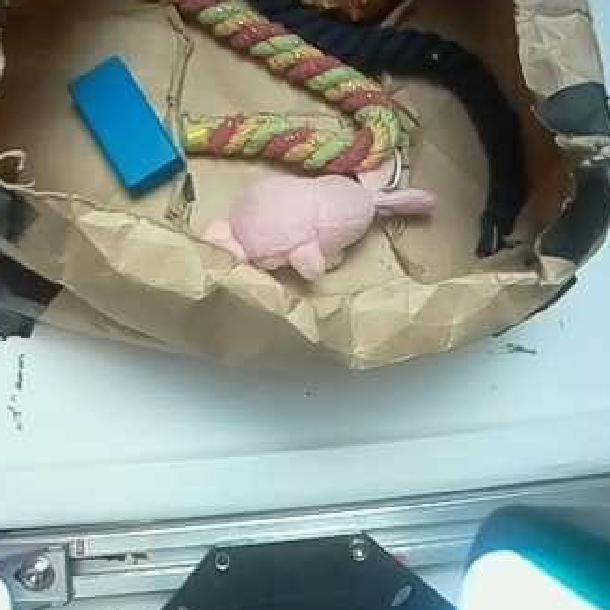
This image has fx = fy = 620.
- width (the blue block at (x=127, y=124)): 31 mm
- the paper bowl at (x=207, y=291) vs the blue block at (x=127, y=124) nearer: The paper bowl
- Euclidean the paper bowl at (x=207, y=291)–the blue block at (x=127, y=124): 136 mm
